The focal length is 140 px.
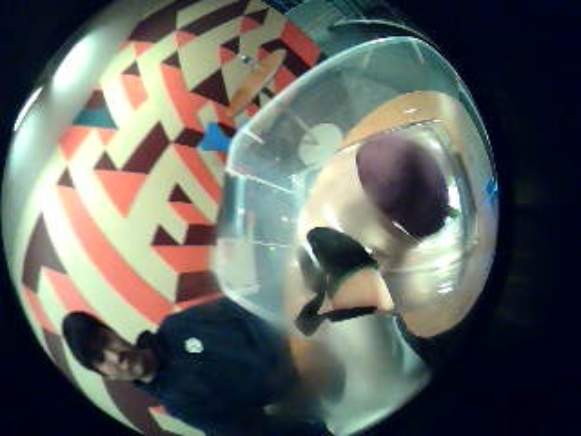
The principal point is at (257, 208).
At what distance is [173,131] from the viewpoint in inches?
58.16

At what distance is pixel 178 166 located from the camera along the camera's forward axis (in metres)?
1.503

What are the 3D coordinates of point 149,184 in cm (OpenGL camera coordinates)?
(-109.2, 24.5, -119.0)

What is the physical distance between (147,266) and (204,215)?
0.803 meters

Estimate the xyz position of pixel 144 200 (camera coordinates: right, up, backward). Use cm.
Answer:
(-106.9, 7.3, -109.7)

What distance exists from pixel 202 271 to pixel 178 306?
38.6cm

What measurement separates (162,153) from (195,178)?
505 mm

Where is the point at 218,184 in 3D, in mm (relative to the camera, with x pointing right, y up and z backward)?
(-532, 331, -1871)

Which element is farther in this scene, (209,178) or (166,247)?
(209,178)

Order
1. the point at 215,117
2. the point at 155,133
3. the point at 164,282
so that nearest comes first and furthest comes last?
1. the point at 164,282
2. the point at 155,133
3. the point at 215,117

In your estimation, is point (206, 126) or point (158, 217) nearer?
point (158, 217)

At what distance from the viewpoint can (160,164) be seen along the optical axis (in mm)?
1337

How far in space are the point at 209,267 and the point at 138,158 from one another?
4.485ft

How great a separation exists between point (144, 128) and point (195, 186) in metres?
0.968

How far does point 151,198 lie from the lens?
1.161 metres

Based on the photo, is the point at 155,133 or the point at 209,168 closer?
the point at 155,133

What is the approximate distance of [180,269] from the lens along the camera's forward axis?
42.17 inches

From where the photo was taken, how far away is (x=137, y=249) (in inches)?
34.54

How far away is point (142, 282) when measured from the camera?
788 mm

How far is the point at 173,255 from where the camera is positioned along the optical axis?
1091 mm

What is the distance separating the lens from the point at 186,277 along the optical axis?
106.8cm

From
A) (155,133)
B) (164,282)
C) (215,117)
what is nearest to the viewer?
(164,282)

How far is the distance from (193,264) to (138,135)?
60.79 inches
